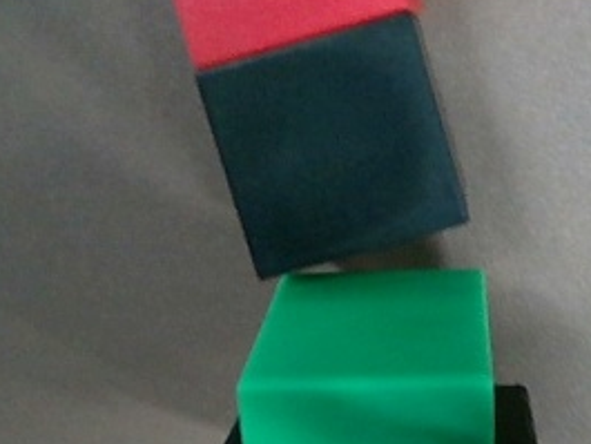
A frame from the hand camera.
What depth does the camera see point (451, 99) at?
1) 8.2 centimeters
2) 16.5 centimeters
2)
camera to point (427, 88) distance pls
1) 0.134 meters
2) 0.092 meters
1)
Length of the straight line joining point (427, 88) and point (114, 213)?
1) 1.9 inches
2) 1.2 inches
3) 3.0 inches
3)
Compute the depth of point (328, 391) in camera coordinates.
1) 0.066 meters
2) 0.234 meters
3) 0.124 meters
3)
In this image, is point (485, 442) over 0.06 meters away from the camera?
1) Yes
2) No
1)
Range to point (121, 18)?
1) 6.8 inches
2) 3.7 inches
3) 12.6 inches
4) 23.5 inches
1)
